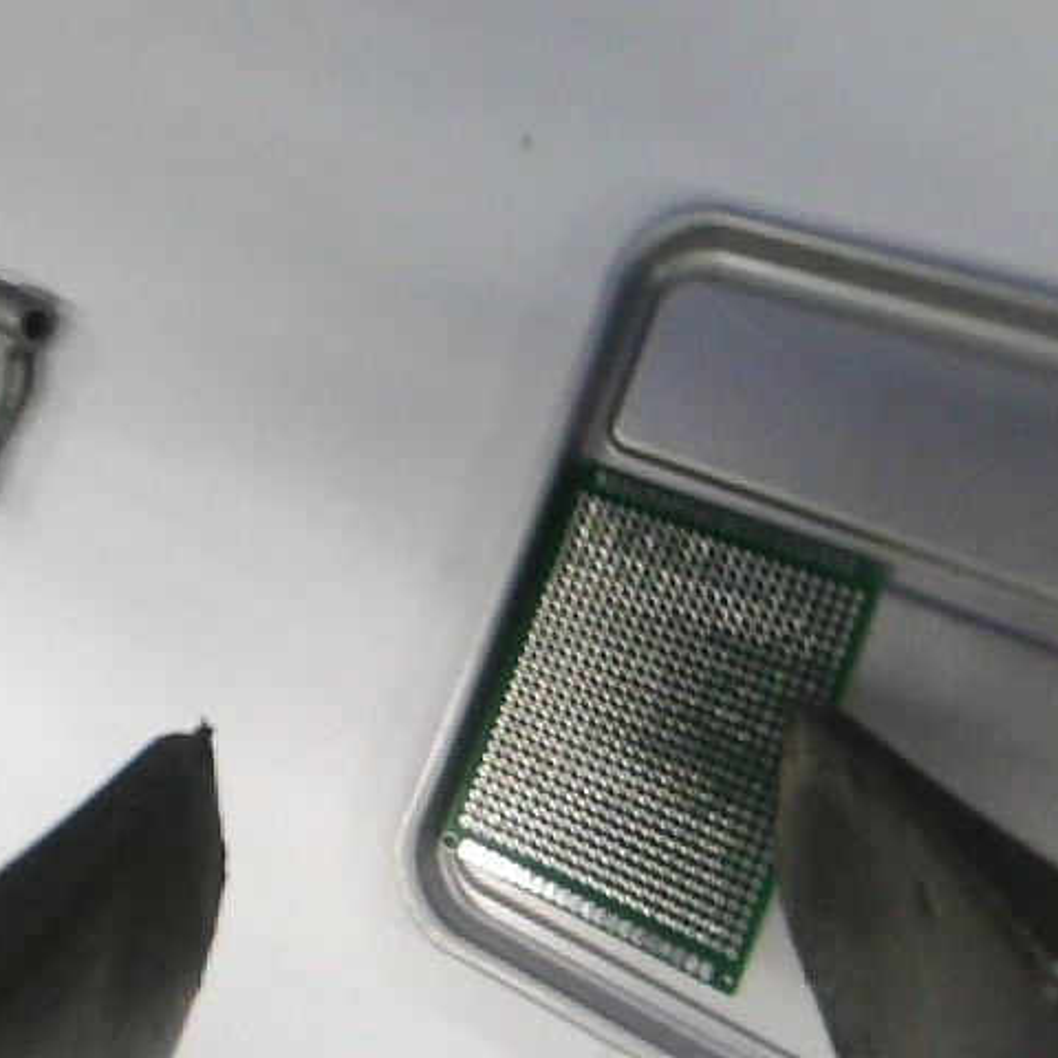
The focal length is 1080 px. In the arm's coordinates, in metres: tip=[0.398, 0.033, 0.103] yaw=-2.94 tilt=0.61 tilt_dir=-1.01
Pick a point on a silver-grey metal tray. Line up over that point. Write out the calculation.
Silver-grey metal tray: at (970, 430)
Going straight down, the gripper lands at: (619, 772)
Gap right in the picture ≈ 0.066 m
Gap up in the picture ≈ 0.059 m
Picture right, in the arm's axes = (cos(yaw), sin(yaw)) = (cos(-2.94), sin(-2.94)) = (-0.980, -0.200)
Picture up, in the arm's axes = (-sin(yaw), cos(yaw)) = (0.200, -0.980)
Move = gap right * picture right + gap up * picture up = 0.066 * (-0.980, -0.200) + 0.059 * (0.200, -0.980) = (-0.053, -0.071) m
New position = tip + move = (0.398, 0.033) + (-0.053, -0.071) = (0.345, -0.038) m
Distance to move = sqrt((-0.053)^2 + (-0.071)^2) = 0.089 m
Lined up before the move (within 0.02 m)? 0.089 >= 0.02, so no
